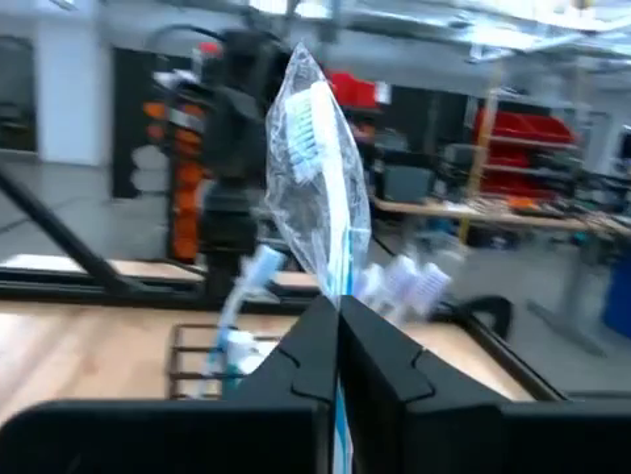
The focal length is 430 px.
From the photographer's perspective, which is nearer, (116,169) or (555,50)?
(116,169)

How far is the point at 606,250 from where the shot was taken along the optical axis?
2919 mm

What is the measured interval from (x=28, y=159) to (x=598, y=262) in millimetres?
5706

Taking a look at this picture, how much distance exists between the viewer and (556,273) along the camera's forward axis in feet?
13.256

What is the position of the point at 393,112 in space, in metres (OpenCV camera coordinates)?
(0.865, -1.387, 4.783)

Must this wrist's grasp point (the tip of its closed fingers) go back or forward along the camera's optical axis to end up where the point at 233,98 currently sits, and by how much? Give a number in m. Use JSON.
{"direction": "forward", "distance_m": 0.190}

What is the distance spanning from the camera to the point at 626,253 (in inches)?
113.82

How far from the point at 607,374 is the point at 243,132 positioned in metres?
2.785

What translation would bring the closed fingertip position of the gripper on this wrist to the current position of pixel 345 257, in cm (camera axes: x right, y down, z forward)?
(0.3, -1.4, 0.0)

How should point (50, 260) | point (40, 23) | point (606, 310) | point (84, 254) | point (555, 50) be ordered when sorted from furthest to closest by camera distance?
1. point (555, 50)
2. point (40, 23)
3. point (606, 310)
4. point (50, 260)
5. point (84, 254)

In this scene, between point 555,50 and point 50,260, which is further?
point 555,50

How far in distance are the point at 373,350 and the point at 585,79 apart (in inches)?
237.69

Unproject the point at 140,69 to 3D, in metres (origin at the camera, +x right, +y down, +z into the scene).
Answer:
(-1.538, -1.466, 3.611)

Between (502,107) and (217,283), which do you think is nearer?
(217,283)

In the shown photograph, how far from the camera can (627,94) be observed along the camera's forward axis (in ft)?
16.412

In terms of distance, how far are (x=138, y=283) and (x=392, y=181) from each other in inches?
72.95

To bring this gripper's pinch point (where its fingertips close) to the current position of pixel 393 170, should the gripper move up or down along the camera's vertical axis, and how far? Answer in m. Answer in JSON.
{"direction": "up", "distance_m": 0.369}

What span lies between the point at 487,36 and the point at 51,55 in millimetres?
4744

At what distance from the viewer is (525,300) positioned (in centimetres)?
325.5

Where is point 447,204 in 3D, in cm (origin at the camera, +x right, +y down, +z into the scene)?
(74.2, -18.2, 243.6)

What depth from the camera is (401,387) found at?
0.203 feet

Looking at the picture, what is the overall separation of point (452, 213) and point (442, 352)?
1.835 m

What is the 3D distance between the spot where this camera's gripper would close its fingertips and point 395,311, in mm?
189

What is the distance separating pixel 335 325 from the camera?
0.086 metres

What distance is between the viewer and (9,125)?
4502 mm

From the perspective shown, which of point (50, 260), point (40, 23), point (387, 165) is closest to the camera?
point (50, 260)

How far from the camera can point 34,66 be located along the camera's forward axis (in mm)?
4386
